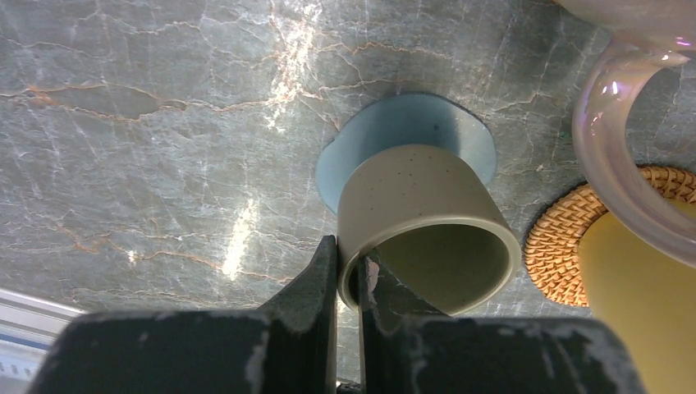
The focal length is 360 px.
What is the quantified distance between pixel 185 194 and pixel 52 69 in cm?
8.0

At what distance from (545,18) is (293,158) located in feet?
0.407

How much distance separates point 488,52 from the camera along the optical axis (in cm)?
14.6

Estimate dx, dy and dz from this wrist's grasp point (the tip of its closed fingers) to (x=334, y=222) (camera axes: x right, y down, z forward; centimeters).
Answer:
(-0.9, -0.5, 5.2)

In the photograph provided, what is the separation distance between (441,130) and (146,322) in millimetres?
151

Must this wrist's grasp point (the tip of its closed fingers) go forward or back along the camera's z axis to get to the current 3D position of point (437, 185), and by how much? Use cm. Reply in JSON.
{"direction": "back", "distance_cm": 2.4}

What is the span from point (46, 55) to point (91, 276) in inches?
5.85

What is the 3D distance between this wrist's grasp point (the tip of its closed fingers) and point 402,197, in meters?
0.038

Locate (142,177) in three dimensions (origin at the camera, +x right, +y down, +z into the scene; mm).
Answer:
(-114, -11, 190)

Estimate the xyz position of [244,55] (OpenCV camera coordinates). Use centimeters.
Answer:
(-4.7, -6.1, 15.2)

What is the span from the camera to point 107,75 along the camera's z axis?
16.0 centimetres

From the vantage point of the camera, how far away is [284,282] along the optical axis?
0.232 metres

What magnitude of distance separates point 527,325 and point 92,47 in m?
0.193

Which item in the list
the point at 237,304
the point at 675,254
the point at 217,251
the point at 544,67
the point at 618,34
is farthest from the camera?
the point at 237,304

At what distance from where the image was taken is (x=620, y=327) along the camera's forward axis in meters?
0.144

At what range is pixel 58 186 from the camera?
197 millimetres

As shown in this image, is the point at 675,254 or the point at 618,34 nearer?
the point at 675,254

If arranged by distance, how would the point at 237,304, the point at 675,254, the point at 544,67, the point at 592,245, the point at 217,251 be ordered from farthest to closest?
the point at 237,304, the point at 217,251, the point at 592,245, the point at 544,67, the point at 675,254

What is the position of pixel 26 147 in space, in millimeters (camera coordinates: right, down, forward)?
(-170, -27, 183)

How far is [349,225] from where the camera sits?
130 mm

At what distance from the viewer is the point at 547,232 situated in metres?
0.191

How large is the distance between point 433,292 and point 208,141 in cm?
12.9

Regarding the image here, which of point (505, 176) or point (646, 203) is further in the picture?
point (505, 176)

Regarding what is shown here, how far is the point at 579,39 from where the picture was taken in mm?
141

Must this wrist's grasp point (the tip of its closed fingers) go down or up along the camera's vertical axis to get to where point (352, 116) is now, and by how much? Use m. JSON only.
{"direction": "up", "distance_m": 0.056}

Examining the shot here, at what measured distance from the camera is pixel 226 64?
154mm

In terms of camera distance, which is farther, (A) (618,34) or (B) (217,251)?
(B) (217,251)
